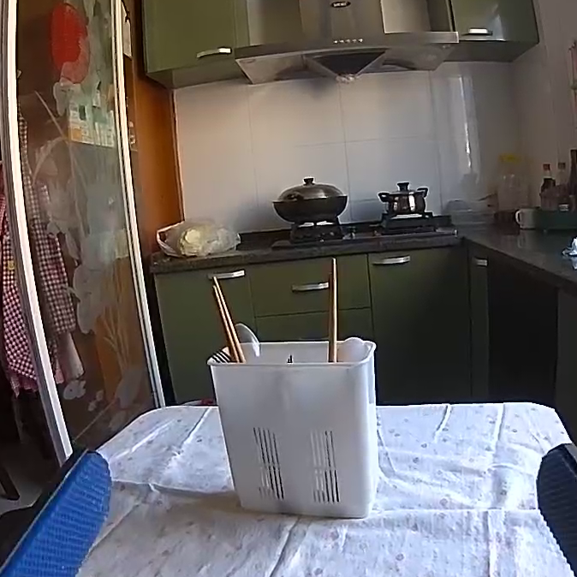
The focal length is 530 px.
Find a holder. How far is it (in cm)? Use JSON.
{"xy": [297, 425], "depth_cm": 44.8}
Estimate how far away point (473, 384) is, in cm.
211.0
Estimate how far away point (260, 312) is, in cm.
209.3
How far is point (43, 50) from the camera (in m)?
1.263
